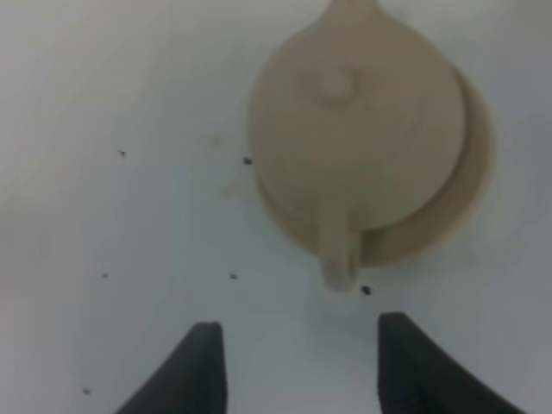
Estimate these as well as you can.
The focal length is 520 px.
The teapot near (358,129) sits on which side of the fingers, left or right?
Right, no doubt.

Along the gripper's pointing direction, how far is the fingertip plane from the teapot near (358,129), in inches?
Still 3.9in.

